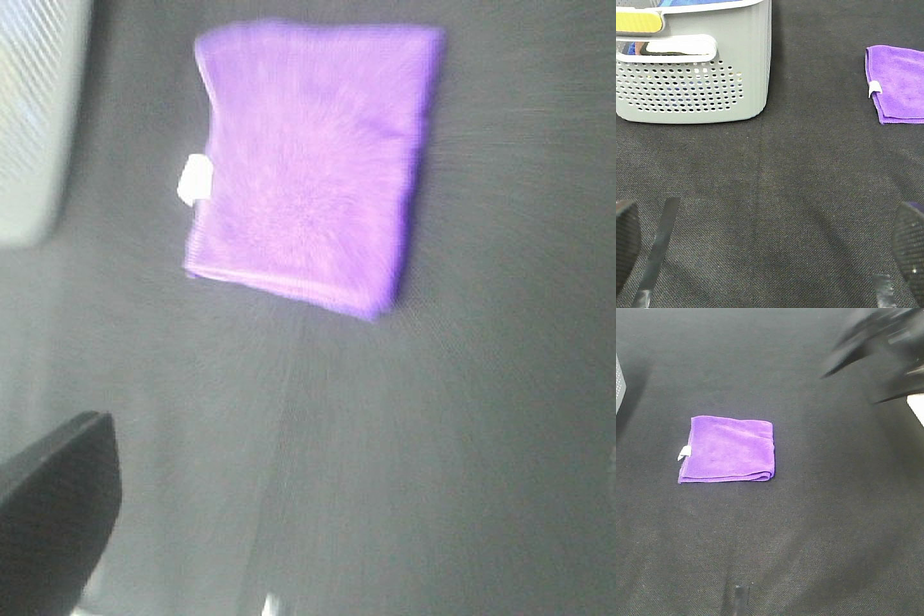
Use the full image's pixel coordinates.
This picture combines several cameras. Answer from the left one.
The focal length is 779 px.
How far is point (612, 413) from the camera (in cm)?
28.8
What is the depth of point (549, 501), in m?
0.30
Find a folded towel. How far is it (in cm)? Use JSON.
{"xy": [308, 180], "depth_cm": 36.4}
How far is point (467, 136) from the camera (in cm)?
32.6
